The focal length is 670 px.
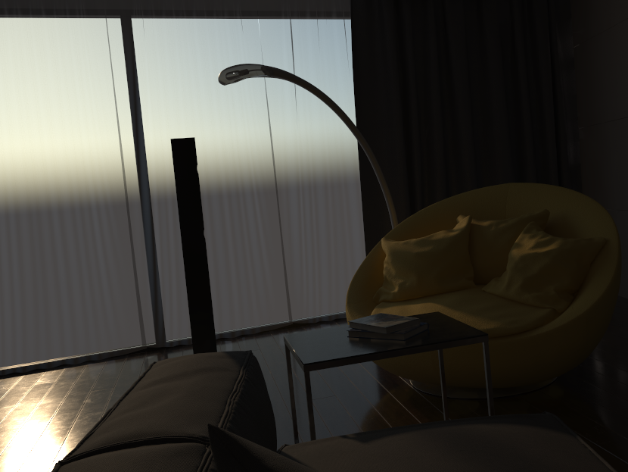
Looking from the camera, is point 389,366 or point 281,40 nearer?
point 389,366

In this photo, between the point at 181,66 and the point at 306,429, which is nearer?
the point at 306,429

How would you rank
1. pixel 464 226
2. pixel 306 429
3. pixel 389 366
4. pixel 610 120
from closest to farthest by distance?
pixel 306 429, pixel 389 366, pixel 464 226, pixel 610 120

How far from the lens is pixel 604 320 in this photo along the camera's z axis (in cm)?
291

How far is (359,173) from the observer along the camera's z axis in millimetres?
5017

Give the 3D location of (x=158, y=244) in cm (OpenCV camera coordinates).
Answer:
(-113, 6, 505)

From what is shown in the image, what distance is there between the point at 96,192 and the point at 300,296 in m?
1.68

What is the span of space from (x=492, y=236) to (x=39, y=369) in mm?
3305

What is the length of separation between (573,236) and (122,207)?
124 inches

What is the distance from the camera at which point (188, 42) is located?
16.5 ft

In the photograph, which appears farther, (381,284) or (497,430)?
(381,284)

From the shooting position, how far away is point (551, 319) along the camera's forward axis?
300 centimetres

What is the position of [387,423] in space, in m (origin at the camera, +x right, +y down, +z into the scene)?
(0.33, 0.84, 3.01)

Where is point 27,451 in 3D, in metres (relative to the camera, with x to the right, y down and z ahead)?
(-1.31, 0.98, 3.25)

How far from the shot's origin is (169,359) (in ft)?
5.92

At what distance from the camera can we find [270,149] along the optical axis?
5223mm

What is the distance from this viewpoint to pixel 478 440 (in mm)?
1584

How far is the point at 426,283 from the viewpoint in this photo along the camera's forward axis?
3.53 meters

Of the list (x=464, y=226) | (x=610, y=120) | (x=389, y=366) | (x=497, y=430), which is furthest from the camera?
(x=610, y=120)

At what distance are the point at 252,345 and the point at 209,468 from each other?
3853 millimetres

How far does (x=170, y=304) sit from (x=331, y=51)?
2.34 meters

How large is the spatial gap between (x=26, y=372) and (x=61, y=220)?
108cm

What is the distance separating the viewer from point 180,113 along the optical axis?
5.01m
